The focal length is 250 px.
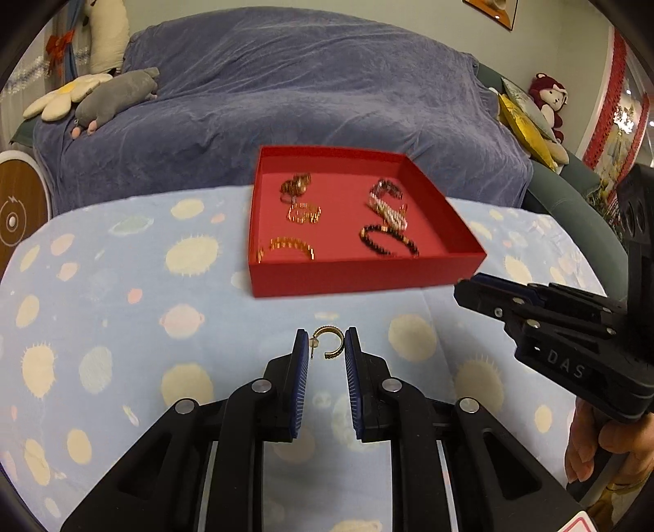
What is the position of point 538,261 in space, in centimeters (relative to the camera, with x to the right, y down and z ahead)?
(38.5, -2.4, 34.5)

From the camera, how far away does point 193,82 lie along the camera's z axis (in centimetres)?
76.8

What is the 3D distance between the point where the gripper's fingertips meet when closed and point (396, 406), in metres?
0.067

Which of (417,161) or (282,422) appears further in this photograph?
(417,161)

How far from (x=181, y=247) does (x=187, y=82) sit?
3.623 ft

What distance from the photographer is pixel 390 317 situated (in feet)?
0.762

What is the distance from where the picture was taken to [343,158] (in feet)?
1.226

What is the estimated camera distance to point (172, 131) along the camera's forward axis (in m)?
0.588

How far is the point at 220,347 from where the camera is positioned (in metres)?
0.187

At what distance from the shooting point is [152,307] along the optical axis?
19.6 cm

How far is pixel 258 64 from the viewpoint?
30.54 inches

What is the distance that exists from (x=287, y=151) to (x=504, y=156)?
1.045 m

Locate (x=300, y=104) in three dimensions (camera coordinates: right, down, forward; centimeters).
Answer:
(-9.2, -55.2, 68.5)

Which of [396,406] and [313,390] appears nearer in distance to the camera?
[396,406]

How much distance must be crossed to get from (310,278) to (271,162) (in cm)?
23.8

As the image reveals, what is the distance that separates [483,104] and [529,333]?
63.08 inches

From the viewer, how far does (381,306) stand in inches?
9.41

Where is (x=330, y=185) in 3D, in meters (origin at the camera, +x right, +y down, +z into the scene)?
(0.003, -0.136, 0.367)

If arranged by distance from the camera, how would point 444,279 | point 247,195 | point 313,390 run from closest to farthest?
point 313,390, point 444,279, point 247,195

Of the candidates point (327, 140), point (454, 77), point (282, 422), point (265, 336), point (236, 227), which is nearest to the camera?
point (282, 422)

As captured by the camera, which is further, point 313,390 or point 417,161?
point 417,161

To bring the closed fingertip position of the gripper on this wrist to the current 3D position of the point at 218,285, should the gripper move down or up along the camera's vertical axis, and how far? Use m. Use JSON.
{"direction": "up", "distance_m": 0.025}

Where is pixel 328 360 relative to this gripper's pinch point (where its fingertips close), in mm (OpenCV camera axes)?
(0, 34, 66)

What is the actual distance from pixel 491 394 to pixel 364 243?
0.715 feet

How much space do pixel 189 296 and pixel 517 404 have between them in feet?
1.130

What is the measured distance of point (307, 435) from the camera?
15.5 centimetres

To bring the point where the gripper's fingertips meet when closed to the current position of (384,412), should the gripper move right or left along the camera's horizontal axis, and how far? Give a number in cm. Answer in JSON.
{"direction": "right", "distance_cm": 1.7}
